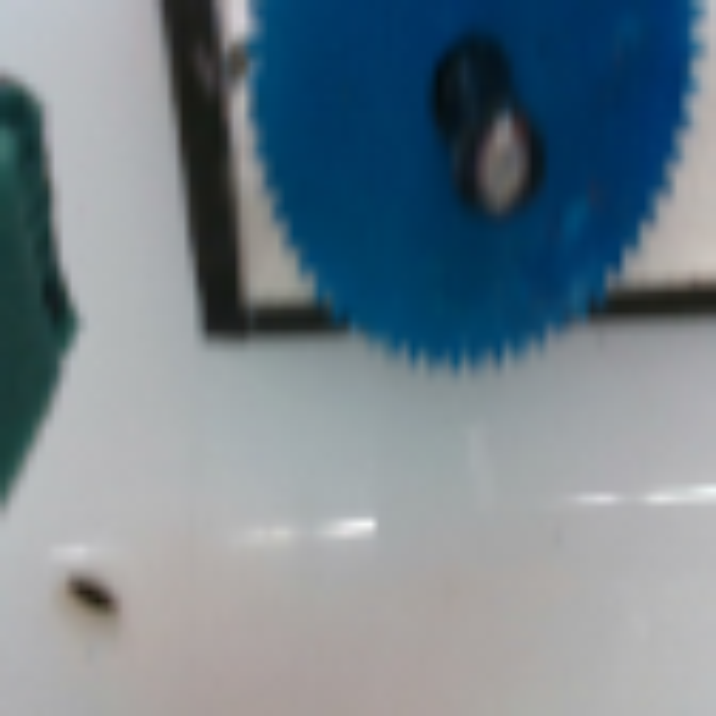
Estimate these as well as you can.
The camera is separated from the spot at 583,703 by 0.361 metres.
